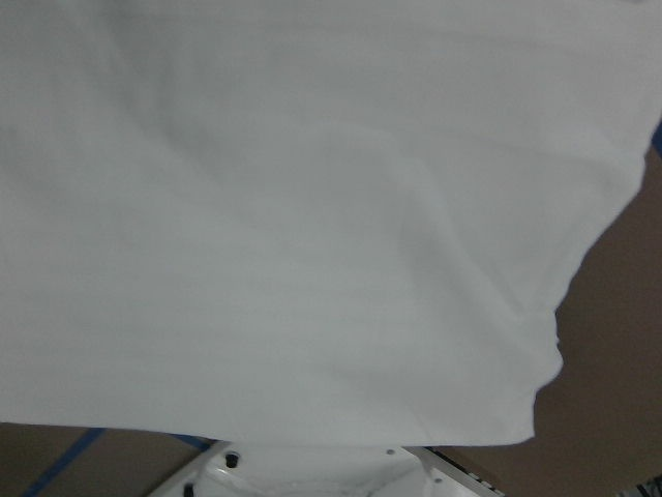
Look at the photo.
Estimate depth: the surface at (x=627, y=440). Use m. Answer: 0.399 m.
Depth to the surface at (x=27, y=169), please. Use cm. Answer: 27.0 cm.
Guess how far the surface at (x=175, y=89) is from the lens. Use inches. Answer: 9.7 in.
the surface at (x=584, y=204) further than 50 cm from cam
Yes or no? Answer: No.
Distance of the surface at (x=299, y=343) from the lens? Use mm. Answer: 334 mm.
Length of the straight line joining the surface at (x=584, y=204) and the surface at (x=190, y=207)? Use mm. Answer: 230 mm.
